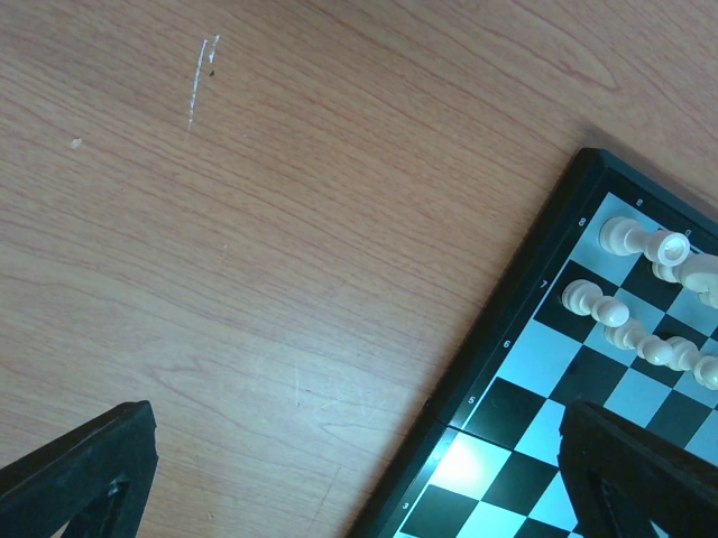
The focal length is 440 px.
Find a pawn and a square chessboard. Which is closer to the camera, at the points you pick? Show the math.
Pawn: pixel (581, 296), depth: about 19.2 cm
Square chessboard: pixel (475, 467), depth: about 21.9 cm
Comparison: 19.2 < 21.9
Answer: pawn
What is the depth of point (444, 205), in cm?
19.6
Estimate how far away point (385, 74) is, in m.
0.178
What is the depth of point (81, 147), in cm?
16.8
